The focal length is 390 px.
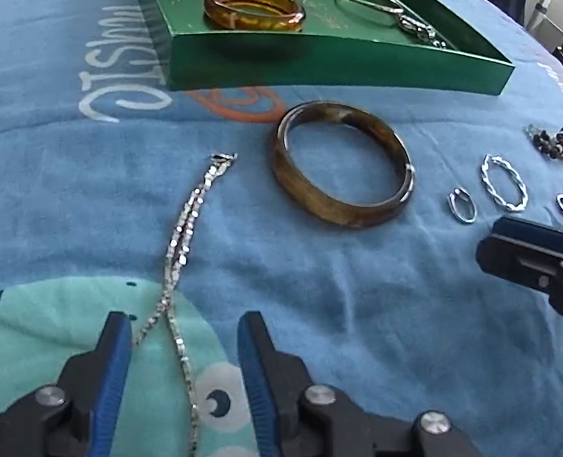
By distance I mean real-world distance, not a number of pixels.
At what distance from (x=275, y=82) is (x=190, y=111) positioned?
0.186 feet

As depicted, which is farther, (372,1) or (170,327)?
(372,1)

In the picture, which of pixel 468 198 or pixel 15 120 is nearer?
pixel 15 120

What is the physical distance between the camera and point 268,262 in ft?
0.509

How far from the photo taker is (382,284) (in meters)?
0.164

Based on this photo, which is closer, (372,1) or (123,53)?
(123,53)

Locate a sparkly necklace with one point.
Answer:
[168, 300]

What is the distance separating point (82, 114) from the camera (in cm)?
17.1

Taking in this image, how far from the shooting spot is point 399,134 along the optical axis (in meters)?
0.221

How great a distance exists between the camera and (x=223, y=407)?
0.121 m

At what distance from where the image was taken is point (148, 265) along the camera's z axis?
0.140m

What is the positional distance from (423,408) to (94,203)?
0.522 feet

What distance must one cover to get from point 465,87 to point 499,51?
0.234ft

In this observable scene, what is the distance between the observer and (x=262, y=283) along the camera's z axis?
15.0 centimetres

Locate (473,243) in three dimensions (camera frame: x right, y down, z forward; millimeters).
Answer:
(102, 8, 190)

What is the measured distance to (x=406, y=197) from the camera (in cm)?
18.5

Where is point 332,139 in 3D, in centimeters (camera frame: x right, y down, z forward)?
(2.8, -4.6, 20.3)
